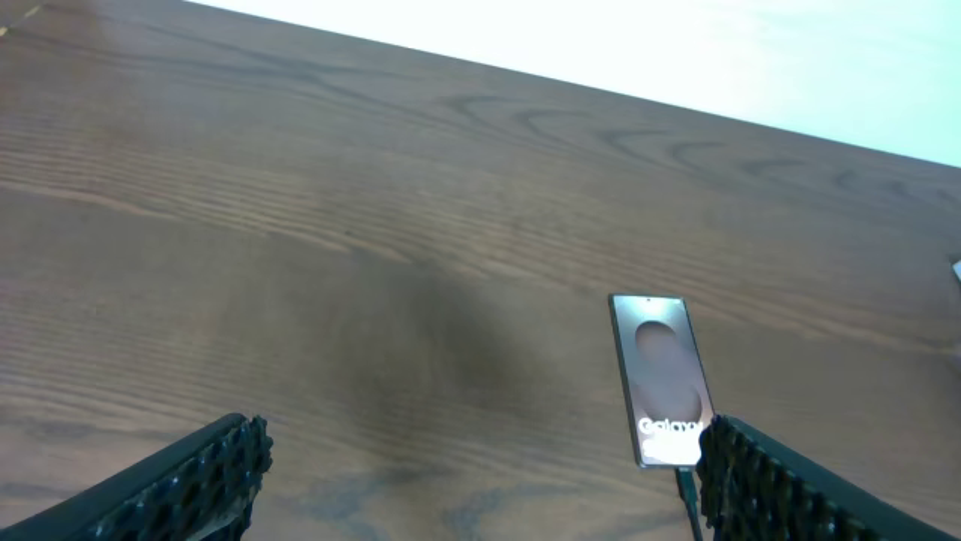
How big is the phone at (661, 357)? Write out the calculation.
Real size ≈ 16.1 cm
Edge pixels: (651, 296), (679, 466)
Size in the image = √((679 − 651)² + (466 − 296)²) = 172 px
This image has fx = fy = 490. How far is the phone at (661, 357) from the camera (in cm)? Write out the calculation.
Depth = focal length × real size / size in the image = 490 × 16.1 / 172 = 45.9 cm
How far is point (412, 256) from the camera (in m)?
0.474
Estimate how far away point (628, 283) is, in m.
0.498
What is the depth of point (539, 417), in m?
0.405
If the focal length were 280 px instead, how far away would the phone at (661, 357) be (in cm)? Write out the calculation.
Depth = focal length × real size / size in the image = 280 × 16.1 / 172 = 26.2 cm
